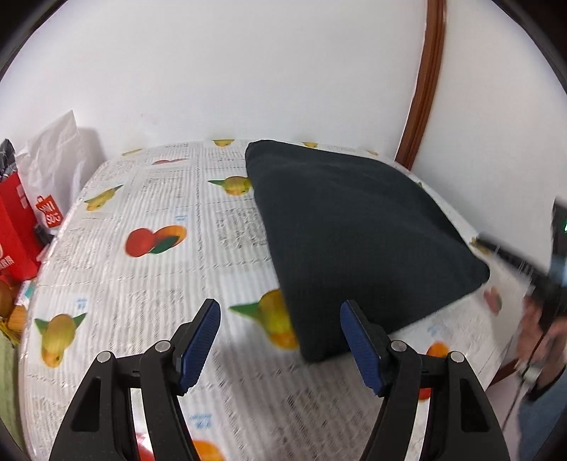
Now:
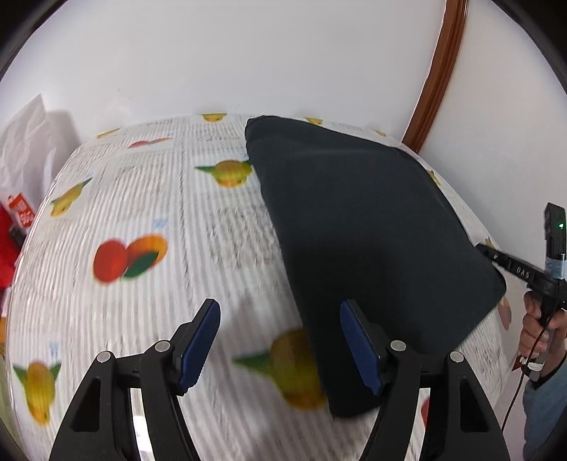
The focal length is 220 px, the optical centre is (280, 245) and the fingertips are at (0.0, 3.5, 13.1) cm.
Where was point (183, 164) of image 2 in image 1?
[199, 178]
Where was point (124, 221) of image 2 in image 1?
[152, 215]
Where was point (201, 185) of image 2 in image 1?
[213, 193]
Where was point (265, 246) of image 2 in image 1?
[260, 234]
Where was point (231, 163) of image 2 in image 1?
[238, 178]
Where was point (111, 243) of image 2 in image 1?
[141, 230]
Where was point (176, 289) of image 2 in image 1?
[191, 259]
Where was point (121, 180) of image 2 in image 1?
[148, 188]
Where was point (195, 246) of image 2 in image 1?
[208, 232]
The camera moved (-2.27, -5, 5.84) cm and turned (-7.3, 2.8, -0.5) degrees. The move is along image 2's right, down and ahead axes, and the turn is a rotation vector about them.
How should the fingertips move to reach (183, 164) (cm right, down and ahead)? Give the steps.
In image 1: (199, 178)
Lens distortion: too large to triangulate
Estimated depth ≈ 26.9 cm
Right of the camera ≈ -13.4 cm
Down from the camera ≈ -11.3 cm
Offset = (right, down, depth) - fingertips = (-13.4, -11.3, 26.9) - (0.0, 3.5, 13.1) = (-13.4, -14.8, 13.8) cm
Would the fingertips close on that exact spot? no
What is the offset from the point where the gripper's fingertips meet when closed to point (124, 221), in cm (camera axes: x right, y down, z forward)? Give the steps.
In image 1: (152, 215)
Lens distortion: large, but it mostly cancels out here
With the camera's turn undone = (152, 215) rotated by (7.3, -2.8, 0.5) degrees = (134, 183)
Parallax in y = 183 - 221 = -38 px
Pixels from centre = 183 - 245 = -62 px
Depth = (focal length · move down - pixels from centre · move ahead) / parallax = (220 · (-5) - (-62) · 5.84) / (-38) = (-1100 - (-362.08)) / (-38) = -737.92 / (-38) = 19.4 cm
Right of the camera ≈ -17.0 cm
Down from the camera ≈ -2.7 cm
Offset = (right, down, depth) - fingertips = (-17.0, -2.7, 19.4) - (0.0, 3.5, 13.1) = (-17.0, -6.2, 6.3) cm
Would the fingertips close on that exact spot? no
